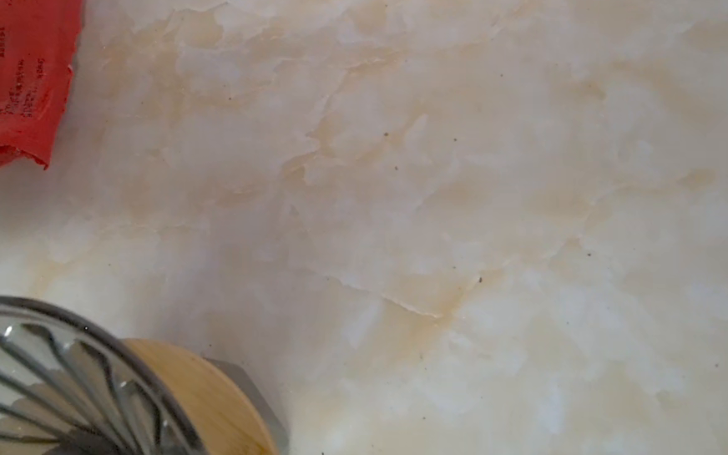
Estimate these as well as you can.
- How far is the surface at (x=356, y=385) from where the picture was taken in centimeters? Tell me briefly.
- The camera is 26.8 cm from the surface at (x=356, y=385).
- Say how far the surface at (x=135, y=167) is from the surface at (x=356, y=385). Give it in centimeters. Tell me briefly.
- Best guess: 15.8 cm.
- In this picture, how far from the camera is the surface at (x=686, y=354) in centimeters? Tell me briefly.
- Looks like 27.5 cm.
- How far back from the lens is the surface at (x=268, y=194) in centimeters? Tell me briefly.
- It's 29.1 cm away.
